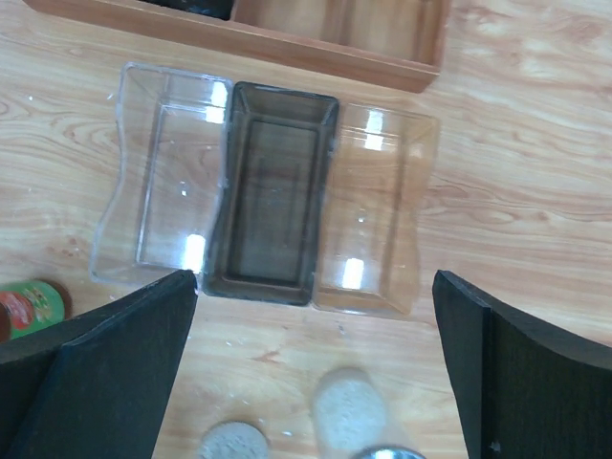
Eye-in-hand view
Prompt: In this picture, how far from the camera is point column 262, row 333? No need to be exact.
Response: 37 centimetres

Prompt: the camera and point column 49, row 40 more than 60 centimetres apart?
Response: no

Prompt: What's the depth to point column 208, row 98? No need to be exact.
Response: 37 centimetres

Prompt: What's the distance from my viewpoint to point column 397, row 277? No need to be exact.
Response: 38 centimetres

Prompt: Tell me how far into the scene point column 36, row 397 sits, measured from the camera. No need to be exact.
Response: 7 centimetres

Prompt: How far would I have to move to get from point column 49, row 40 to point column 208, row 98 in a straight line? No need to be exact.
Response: 14 centimetres

